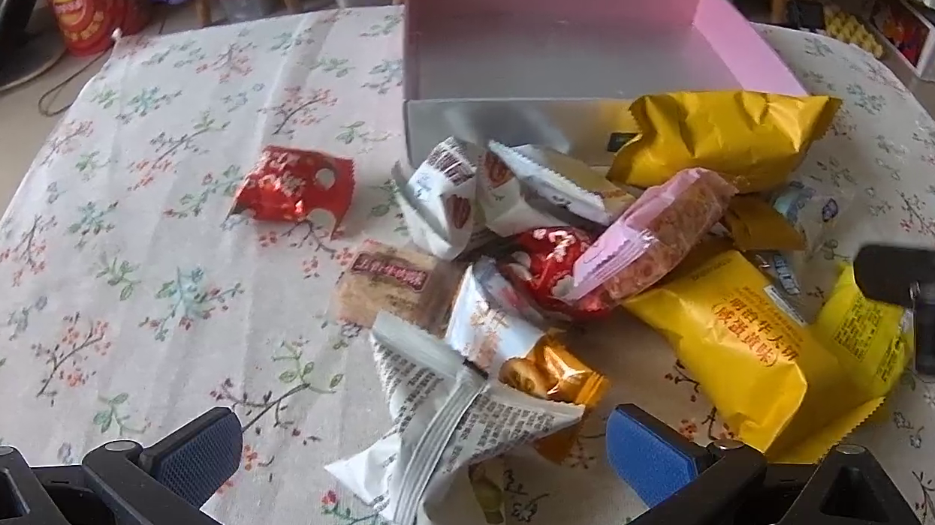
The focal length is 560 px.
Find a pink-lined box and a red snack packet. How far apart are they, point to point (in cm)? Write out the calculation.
Pink-lined box: pixel (510, 53), depth ≈ 38.6 cm
Red snack packet: pixel (289, 186), depth ≈ 27.2 cm
Offset in the image plane ≈ 17.6 cm
Depth offset = 38.6 − 27.2 = 11.4 cm
Straight-line distance = √(offset in the image plane² + depth offset²) = √(17.6² + 11.4²) = 21.0 cm
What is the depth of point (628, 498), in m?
0.192
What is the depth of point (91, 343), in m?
0.255
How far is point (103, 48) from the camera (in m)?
1.119
